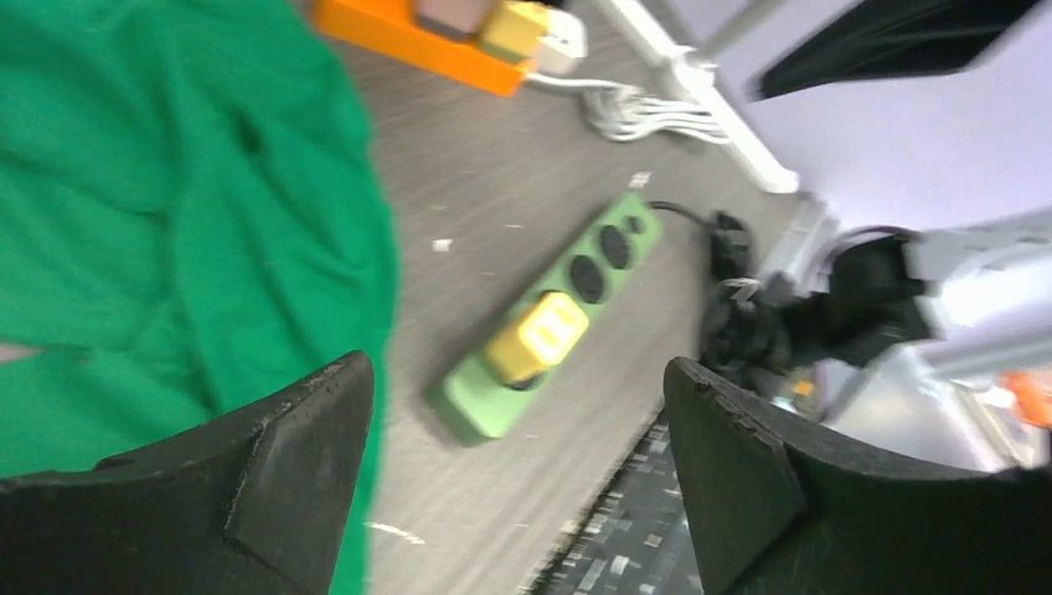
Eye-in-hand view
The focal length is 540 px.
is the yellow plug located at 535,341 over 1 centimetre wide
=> Yep.
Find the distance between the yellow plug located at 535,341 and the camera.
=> Approximately 26.9 centimetres.
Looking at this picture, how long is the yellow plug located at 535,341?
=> Approximately 5.8 centimetres.
